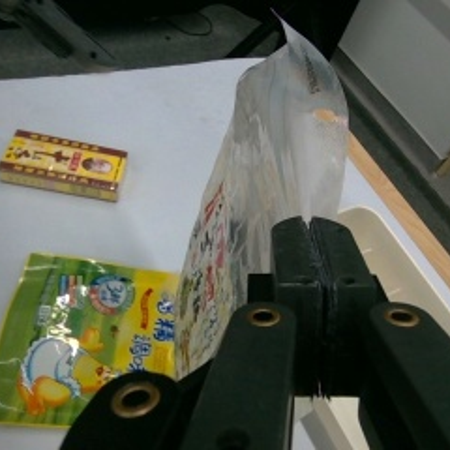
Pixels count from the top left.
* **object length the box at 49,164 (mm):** 123
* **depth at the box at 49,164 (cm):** 43.4
